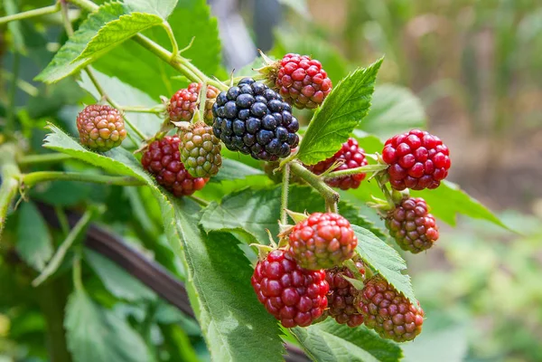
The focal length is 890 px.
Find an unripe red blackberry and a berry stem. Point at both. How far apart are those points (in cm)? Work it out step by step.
Unripe red blackberry: at (290, 290), depth ≈ 23.4 cm
Berry stem: at (78, 177), depth ≈ 27.4 cm
Offset across the image ≈ 7.1 cm
Depth offset = 27.4 - 23.4 = 4.0 cm
Total distance = √(offset across the image² + depth offset²) = √(7.1² + 4.0²) = 8.1 cm
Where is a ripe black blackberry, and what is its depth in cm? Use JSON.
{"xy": [255, 121], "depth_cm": 24.3}
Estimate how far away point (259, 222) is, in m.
0.27
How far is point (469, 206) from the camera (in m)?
0.29
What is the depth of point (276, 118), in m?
0.25
